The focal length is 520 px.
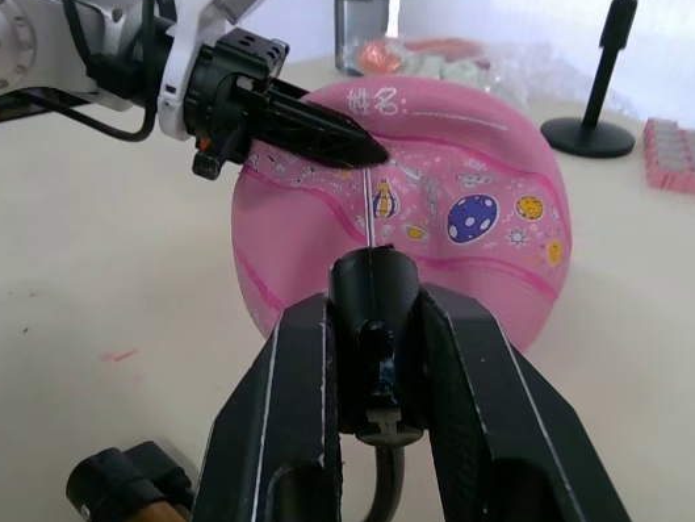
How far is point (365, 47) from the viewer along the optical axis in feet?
2.32

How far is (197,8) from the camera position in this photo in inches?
9.24

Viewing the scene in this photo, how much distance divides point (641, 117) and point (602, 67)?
0.504 feet

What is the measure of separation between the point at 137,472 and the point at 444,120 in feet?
0.70

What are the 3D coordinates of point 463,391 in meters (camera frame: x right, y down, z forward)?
(0.015, 0.017, 0.067)

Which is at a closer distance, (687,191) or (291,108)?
(291,108)

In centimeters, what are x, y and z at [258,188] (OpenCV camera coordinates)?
(-4.6, -3.7, 26.5)

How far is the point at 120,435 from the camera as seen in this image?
0.26 m

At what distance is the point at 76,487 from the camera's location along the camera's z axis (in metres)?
0.21

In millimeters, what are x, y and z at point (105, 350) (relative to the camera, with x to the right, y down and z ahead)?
(-149, 55, 308)

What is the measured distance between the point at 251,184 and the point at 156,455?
0.455ft

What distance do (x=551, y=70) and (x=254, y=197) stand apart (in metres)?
0.51

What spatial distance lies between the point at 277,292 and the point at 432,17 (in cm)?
76.7

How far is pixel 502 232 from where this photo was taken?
221mm

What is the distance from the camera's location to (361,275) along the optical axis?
0.294ft

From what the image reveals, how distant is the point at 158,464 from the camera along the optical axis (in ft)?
0.74

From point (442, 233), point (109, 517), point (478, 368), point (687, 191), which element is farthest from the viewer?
point (687, 191)

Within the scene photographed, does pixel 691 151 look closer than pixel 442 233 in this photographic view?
No

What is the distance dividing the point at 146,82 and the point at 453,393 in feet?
0.78

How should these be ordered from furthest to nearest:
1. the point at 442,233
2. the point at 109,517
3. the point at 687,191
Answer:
the point at 687,191, the point at 442,233, the point at 109,517

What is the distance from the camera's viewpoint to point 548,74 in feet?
2.06

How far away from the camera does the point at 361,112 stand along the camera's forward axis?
0.26 meters

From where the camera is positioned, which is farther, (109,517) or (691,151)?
(691,151)
